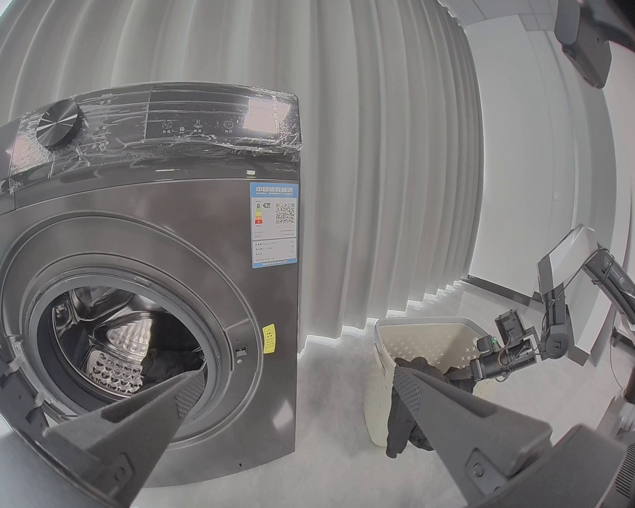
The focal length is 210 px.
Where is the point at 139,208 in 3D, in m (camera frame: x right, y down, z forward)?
(-0.191, -0.054, 0.171)

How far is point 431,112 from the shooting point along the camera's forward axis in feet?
3.505

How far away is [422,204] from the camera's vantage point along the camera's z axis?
1.139 meters

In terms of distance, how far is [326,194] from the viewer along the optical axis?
0.838m

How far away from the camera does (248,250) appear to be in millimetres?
249

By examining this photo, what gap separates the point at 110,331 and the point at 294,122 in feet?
2.225

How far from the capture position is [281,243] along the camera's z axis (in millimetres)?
272

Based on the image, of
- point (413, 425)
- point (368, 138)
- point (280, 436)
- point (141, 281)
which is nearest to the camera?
point (141, 281)

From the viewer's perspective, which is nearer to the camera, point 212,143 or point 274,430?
point 212,143

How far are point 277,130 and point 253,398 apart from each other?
1.403ft

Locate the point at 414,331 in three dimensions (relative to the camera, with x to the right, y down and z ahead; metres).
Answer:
(0.327, 0.249, 0.622)

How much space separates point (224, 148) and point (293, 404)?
0.471 metres

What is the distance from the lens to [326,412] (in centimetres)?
60.1

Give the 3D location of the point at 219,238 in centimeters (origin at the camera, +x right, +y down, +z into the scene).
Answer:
(-11.6, -2.0, 22.8)

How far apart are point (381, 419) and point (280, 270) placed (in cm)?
52.1

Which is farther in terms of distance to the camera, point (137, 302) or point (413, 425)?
point (137, 302)

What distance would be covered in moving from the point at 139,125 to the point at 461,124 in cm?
195.8

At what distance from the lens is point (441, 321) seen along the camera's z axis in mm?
621

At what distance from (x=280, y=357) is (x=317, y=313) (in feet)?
2.215

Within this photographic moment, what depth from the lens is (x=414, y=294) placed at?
1.413 m

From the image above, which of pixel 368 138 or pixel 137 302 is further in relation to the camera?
pixel 368 138

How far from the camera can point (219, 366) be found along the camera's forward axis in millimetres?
266

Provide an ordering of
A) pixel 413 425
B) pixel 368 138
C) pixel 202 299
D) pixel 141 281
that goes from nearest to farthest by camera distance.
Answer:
pixel 141 281
pixel 202 299
pixel 413 425
pixel 368 138
